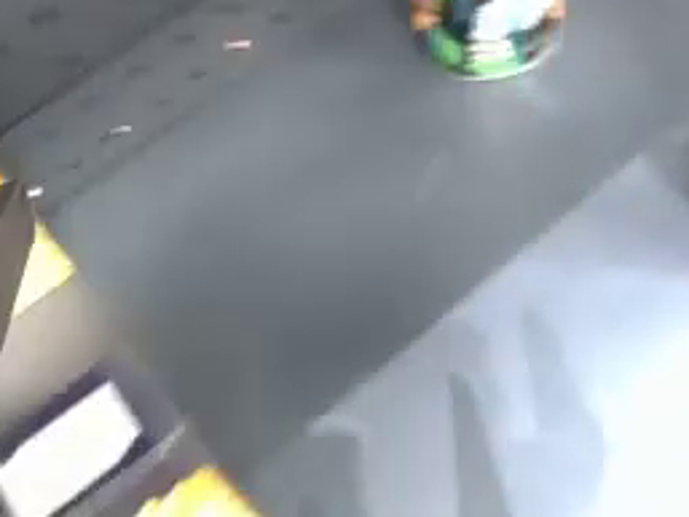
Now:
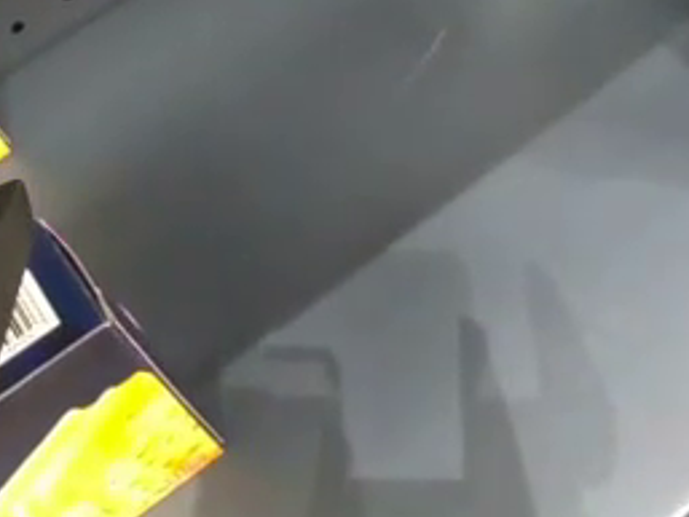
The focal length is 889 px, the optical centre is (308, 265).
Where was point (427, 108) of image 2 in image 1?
[434, 222]
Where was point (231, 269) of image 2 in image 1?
[270, 374]
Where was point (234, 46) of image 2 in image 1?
[261, 174]
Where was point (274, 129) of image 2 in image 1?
[301, 247]
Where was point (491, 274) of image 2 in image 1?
[499, 369]
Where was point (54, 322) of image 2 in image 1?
[141, 441]
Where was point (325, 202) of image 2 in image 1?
[349, 310]
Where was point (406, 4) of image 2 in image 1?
[409, 129]
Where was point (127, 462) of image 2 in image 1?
out of view
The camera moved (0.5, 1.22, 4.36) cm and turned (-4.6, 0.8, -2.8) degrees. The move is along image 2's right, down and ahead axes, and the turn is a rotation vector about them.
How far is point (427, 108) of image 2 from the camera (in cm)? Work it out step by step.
In image 1: (434, 222)
Lens distortion: small
With the camera's turn undone = (434, 222) rotated by (4.6, -0.8, 2.8) degrees = (426, 156)
Shift in y = 156 - 108 = 48 px
Pixels from centre = 156 - 265 = -109 px
Depth = (focal length * move down - pixels from centre * move ahead) / shift = (889 * 1.22 - (-109) * 4.36) / 48 = (1084.58 - (-475.24)) / 48 = 1559.82 / 48 = 32.5 cm
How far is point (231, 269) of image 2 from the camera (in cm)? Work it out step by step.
In image 1: (270, 374)
Lens distortion: small
With the camera's turn undone = (270, 374) rotated by (4.6, -0.8, 2.8) degrees = (254, 300)
Shift in y = 300 - 269 = 31 px
Pixels from centre = 300 - 265 = 35 px
Depth = (focal length * move down - pixels from centre * move ahead) / shift = (889 * 1.22 - 35 * 4.36) / 31 = (1084.58 - 152.6) / 31 = 931.98 / 31 = 30.1 cm
